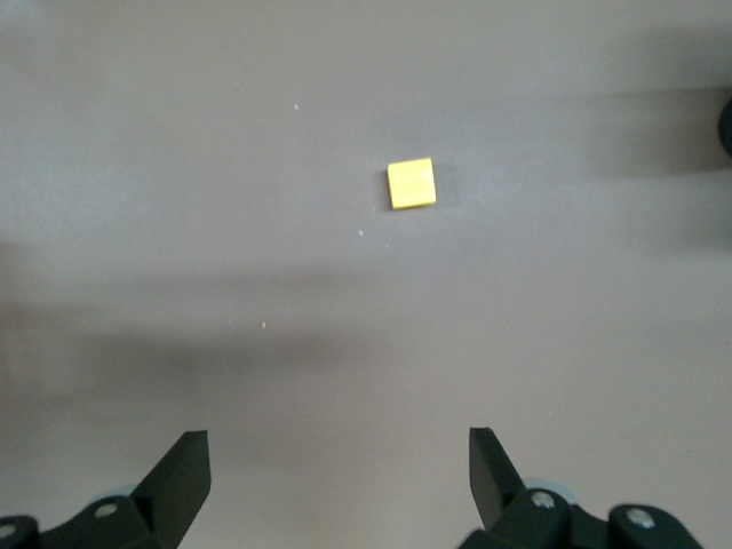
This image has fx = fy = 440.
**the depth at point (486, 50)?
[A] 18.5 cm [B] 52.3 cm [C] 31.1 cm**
[B] 52.3 cm

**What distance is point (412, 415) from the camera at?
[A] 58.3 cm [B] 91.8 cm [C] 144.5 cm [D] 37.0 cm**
[A] 58.3 cm

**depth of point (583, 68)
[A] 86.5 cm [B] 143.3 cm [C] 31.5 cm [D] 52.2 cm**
[D] 52.2 cm

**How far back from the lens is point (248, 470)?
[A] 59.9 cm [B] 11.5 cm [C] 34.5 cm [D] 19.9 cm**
[A] 59.9 cm

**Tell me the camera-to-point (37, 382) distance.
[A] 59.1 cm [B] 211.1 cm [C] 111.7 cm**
[A] 59.1 cm

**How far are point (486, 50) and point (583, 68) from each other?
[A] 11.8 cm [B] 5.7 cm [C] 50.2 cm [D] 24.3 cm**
[A] 11.8 cm

